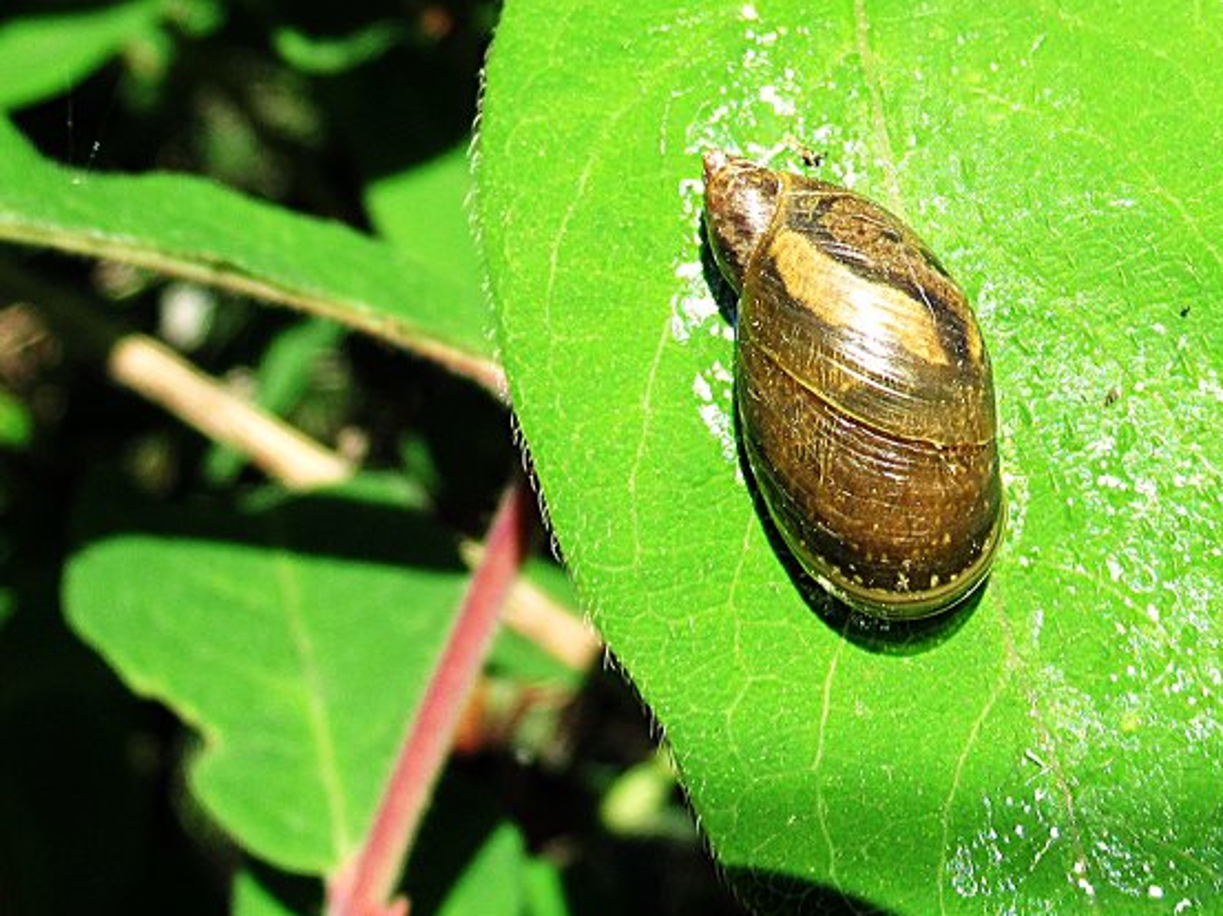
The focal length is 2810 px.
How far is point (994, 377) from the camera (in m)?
0.10
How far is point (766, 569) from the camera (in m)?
0.10
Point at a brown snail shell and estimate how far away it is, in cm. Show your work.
Position in the image: (856, 392)
Opposite edges: (768, 167), (936, 613)
Apparent span = √((936 − 768)² + (613 − 167)²) = 477 px
Physical span ≈ 1.7 cm
Depth = focal length × physical span ÷ apparent span = 2810 × 1.7 ÷ 477 = 10.0 cm
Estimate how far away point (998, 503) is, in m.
0.10
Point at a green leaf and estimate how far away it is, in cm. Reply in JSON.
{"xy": [1131, 456], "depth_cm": 9.7}
